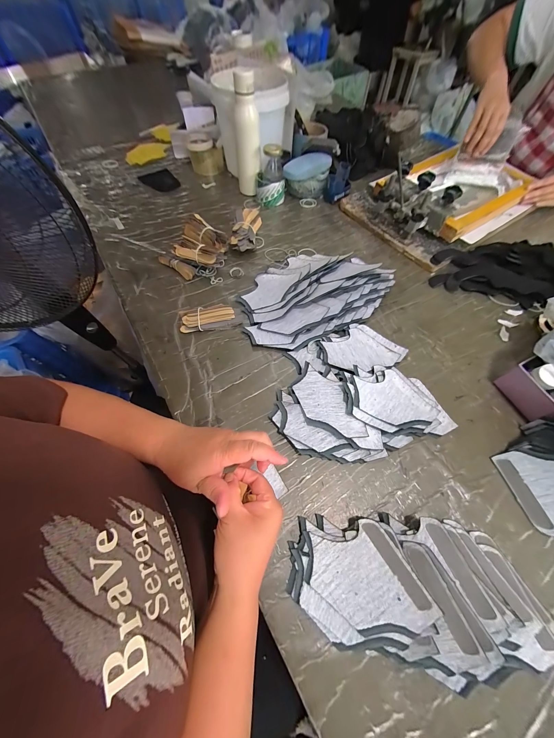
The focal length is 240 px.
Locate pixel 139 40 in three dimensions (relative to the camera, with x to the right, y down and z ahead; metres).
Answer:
(-0.618, -1.476, 1.095)

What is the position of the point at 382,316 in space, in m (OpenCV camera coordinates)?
(0.223, -0.111, 0.517)

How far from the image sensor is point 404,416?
0.381 meters

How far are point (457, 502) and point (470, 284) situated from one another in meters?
0.466

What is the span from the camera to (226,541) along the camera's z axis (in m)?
0.239

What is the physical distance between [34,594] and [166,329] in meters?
0.398

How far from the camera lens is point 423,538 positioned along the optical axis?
300mm

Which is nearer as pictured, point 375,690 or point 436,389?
point 375,690

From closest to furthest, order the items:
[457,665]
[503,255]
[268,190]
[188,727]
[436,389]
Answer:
[188,727], [457,665], [436,389], [503,255], [268,190]

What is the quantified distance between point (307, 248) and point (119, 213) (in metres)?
0.514

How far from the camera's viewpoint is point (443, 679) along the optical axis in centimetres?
25.3

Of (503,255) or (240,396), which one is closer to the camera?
(240,396)

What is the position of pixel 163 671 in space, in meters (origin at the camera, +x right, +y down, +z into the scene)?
(-0.083, 0.221, 0.178)

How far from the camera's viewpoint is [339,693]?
0.254 meters

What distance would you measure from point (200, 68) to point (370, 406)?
189.4cm

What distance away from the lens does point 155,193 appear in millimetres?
719

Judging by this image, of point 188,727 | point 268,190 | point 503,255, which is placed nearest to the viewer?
point 188,727

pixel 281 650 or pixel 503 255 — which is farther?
pixel 503 255

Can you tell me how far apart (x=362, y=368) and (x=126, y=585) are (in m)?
0.409

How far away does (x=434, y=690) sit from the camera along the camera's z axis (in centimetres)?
25.6

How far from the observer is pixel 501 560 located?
291mm

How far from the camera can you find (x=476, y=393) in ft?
1.410

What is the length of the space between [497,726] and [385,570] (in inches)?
6.27
